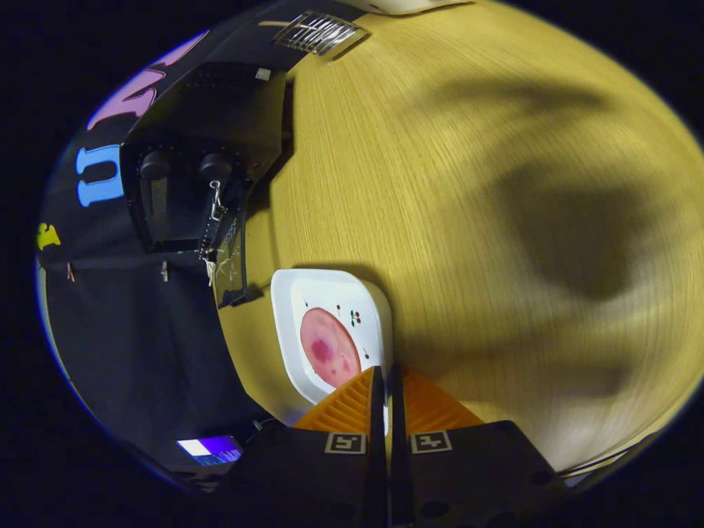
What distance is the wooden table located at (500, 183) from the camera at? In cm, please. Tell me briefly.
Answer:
The wooden table located at (500, 183) has a depth from the camera of 9.6 cm.
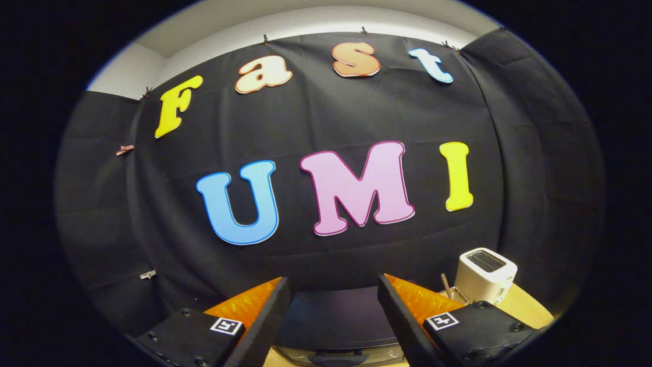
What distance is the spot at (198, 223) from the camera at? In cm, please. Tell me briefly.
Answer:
The spot at (198, 223) has a depth from the camera of 61.5 cm.
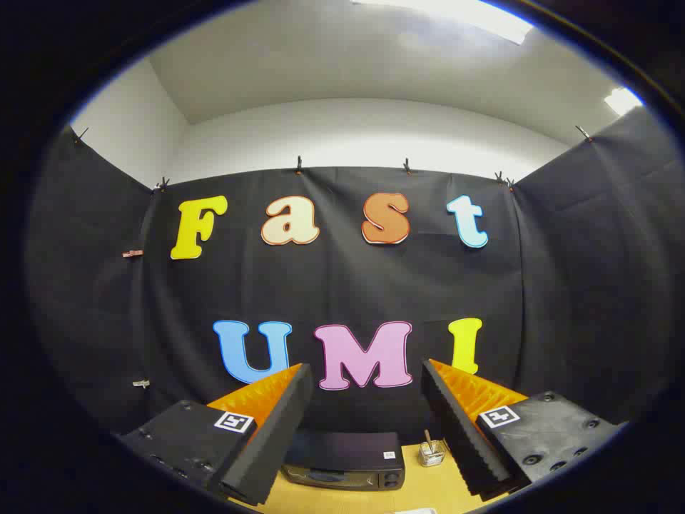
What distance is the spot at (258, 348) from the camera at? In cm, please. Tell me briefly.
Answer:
The spot at (258, 348) has a depth from the camera of 73.7 cm.
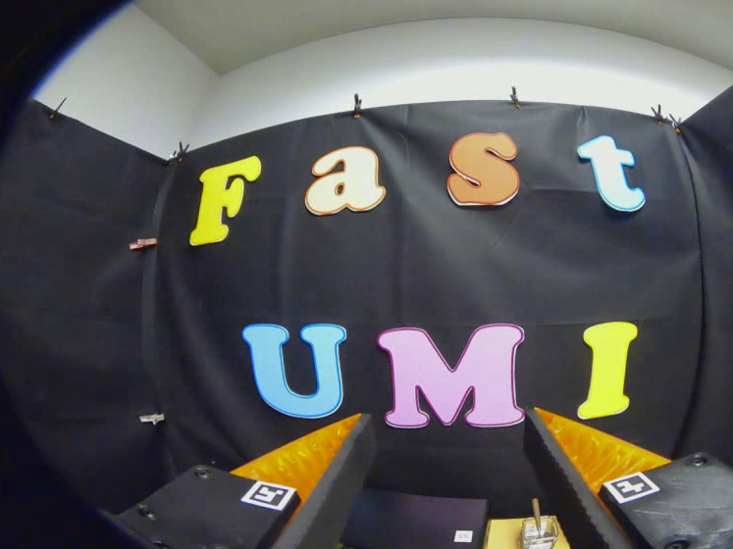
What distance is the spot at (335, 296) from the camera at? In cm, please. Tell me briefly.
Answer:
The spot at (335, 296) has a depth from the camera of 80.9 cm.
